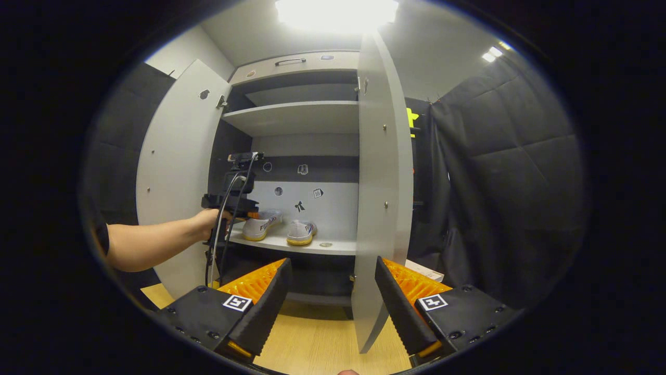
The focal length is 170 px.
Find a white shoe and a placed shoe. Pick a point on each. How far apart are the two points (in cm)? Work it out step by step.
White shoe: pixel (255, 227), depth ≈ 42.2 cm
Placed shoe: pixel (302, 228), depth ≈ 41.9 cm
Offset across the image ≈ 13.6 cm
Depth offset = 42.2 - 41.9 = 0.3 cm
Total distance = √(offset across the image² + depth offset²) = √(13.6² + 0.3²) = 13.6 cm
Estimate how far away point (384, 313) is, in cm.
13.3
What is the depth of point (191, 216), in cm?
33.9
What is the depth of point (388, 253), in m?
0.15
